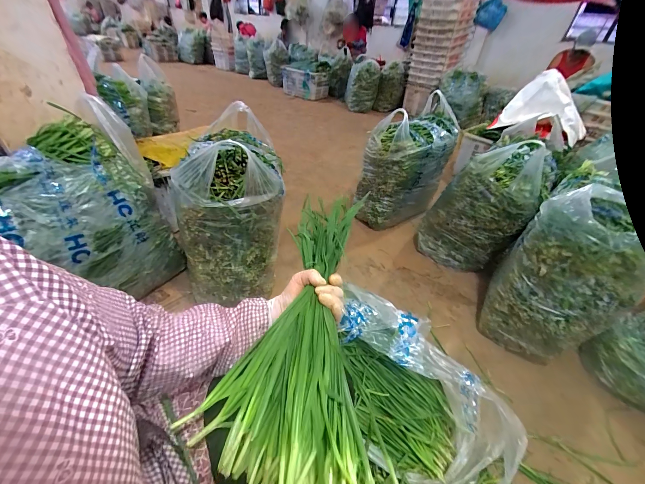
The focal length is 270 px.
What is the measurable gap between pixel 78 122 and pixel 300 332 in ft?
3.179

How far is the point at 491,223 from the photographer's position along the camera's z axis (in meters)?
1.172

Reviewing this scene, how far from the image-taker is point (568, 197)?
2.743ft

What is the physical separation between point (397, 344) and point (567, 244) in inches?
22.90

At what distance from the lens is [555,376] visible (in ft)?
3.341

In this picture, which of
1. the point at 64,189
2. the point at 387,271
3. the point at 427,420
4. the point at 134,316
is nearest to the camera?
the point at 134,316

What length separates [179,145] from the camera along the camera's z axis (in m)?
1.378

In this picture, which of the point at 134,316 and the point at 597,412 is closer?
the point at 134,316

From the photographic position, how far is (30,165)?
75.0 cm

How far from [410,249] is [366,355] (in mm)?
868

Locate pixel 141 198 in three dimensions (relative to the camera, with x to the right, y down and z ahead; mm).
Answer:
(-598, -145, 906)

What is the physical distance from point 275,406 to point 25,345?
261 mm

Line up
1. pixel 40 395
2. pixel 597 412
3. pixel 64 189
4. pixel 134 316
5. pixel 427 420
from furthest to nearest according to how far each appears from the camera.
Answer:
pixel 597 412 > pixel 64 189 > pixel 427 420 > pixel 134 316 > pixel 40 395

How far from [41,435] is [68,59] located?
116.1cm

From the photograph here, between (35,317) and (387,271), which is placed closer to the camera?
(35,317)

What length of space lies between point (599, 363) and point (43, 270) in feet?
5.093

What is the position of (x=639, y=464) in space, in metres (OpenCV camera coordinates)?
(0.938, 0.657, 0.812)

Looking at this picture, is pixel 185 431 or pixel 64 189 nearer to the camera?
pixel 185 431

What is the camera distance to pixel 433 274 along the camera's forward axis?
4.570ft

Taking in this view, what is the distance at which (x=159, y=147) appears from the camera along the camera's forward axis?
1344mm

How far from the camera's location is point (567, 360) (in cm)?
108.5

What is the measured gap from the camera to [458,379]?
705 mm

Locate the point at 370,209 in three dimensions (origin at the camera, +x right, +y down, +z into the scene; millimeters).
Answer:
(274, -186, 1566)
